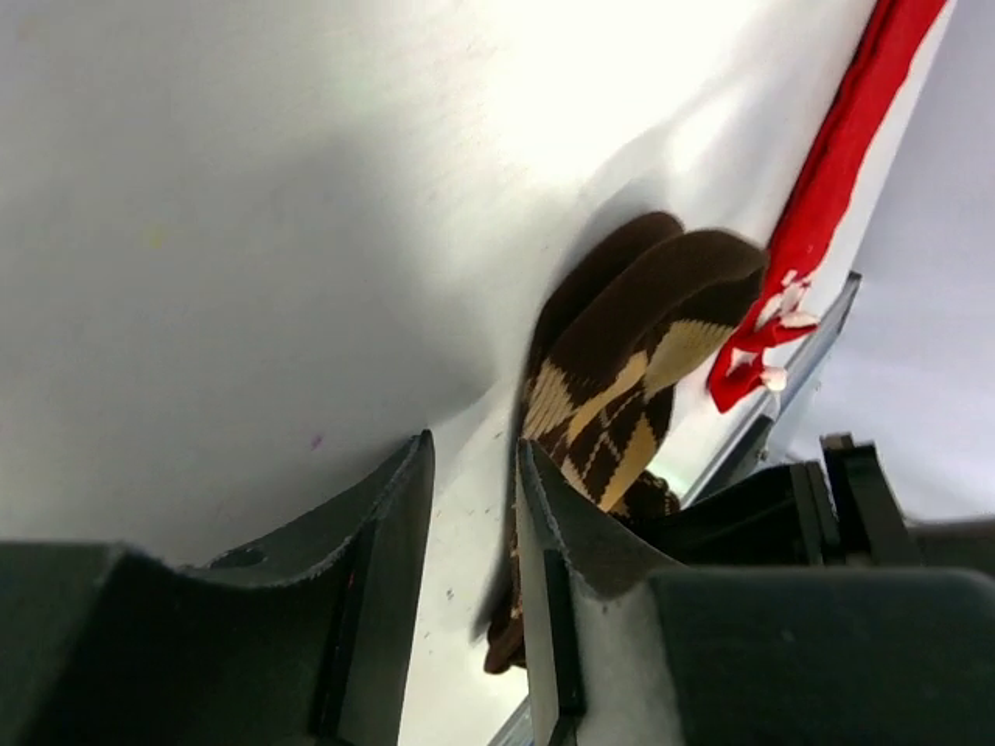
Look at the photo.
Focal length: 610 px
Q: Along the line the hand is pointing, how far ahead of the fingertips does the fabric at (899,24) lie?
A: 0.213m
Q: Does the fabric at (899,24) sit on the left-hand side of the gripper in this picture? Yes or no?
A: No
